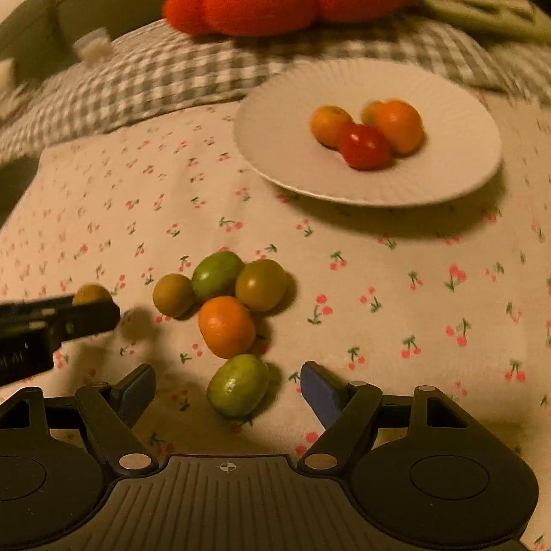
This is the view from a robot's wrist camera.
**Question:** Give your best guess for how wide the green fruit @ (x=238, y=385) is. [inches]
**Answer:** roughly 1.0 inches

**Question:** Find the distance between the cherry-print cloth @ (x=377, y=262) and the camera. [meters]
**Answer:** roughly 0.173 meters

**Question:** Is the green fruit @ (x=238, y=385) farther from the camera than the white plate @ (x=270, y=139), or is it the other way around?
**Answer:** the white plate

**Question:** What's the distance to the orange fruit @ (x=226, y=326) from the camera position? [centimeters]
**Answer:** roughly 16.1 centimeters

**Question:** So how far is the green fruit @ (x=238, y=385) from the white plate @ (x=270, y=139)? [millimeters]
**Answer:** roughly 184 millimeters

